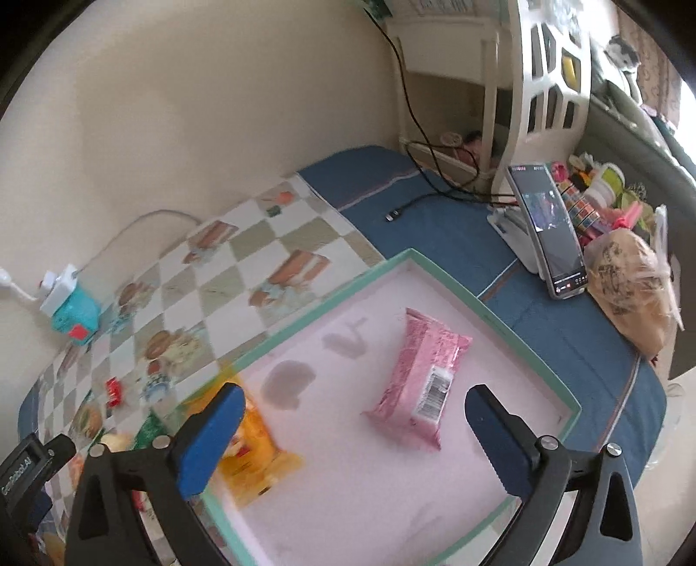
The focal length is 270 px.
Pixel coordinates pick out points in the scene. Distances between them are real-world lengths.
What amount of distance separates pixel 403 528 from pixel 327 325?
0.20 metres

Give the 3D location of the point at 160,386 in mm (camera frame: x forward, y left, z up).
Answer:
(249, 230, -95)

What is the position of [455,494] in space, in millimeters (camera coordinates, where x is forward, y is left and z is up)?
(162, -81, -148)

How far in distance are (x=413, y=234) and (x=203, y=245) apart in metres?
0.32

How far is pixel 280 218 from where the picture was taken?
1.228 feet

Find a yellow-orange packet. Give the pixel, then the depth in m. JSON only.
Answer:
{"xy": [252, 453], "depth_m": 0.163}

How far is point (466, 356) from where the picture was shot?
224 millimetres

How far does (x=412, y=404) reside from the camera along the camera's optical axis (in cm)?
17.5

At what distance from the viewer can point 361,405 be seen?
0.709ft

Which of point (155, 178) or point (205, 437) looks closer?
point (205, 437)

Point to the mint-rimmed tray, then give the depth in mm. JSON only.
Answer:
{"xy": [522, 344], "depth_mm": 195}

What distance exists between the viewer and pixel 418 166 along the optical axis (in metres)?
0.40

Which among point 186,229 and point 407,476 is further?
point 186,229

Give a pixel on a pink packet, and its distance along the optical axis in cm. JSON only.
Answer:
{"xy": [422, 383], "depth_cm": 18.2}

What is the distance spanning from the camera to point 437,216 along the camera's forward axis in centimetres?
33.3

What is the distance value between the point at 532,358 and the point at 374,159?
421 mm

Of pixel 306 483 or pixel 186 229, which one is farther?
pixel 186 229

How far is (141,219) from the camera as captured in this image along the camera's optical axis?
1.091 feet

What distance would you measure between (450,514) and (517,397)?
4.54 inches

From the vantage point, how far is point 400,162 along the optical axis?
42.6cm
